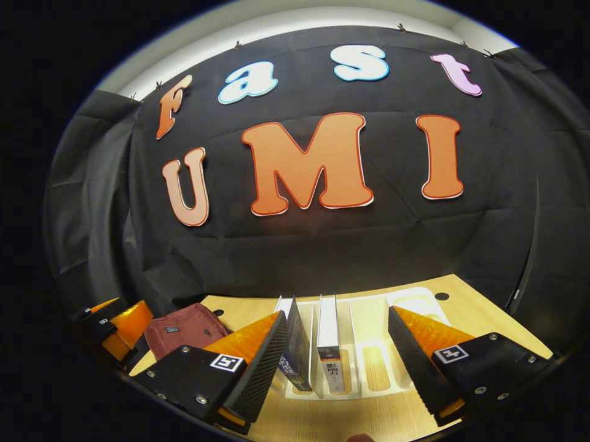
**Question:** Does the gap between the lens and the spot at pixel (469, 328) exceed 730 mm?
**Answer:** No.

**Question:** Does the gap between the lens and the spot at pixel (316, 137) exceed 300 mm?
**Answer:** Yes.

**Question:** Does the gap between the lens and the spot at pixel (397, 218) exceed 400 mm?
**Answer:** Yes.

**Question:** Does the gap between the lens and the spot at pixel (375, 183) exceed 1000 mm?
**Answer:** No.

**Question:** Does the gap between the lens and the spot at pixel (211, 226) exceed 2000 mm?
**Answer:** No.

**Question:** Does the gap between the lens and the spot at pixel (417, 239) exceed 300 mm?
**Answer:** Yes.

